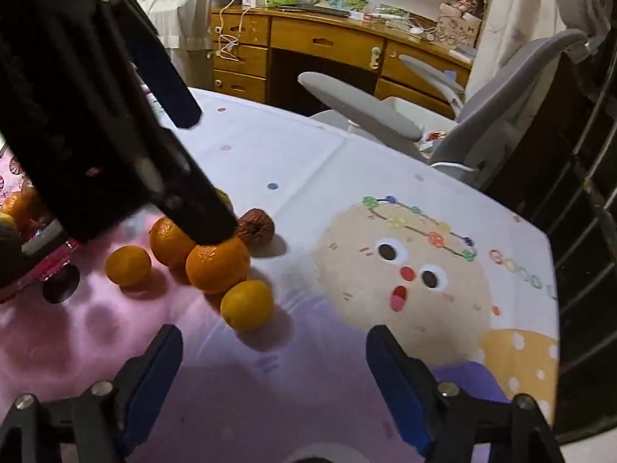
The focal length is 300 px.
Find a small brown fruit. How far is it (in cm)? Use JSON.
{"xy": [255, 229], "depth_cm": 22.6}
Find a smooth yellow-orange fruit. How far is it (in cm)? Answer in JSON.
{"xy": [215, 268], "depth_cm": 18.9}
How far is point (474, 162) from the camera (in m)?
0.457
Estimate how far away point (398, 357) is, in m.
0.091
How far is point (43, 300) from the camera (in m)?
0.197
